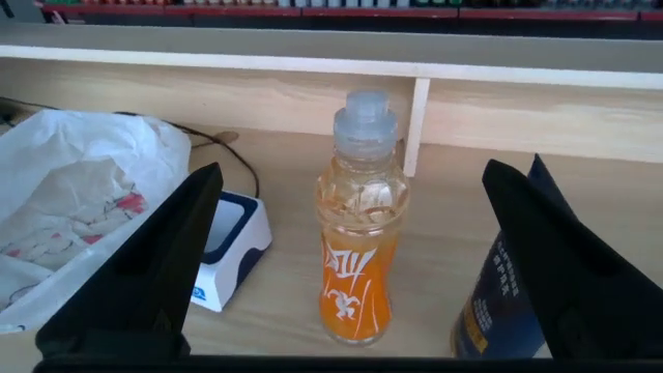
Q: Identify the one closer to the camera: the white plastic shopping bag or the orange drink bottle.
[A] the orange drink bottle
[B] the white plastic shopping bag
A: [A]
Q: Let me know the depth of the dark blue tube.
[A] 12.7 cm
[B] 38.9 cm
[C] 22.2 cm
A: [C]
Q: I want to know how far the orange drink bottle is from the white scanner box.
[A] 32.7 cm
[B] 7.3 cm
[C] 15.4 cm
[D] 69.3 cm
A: [C]
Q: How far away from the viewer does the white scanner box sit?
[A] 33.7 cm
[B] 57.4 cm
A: [A]
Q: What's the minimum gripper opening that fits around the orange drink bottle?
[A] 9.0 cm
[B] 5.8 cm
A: [B]
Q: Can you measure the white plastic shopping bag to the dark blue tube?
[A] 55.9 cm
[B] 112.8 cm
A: [A]
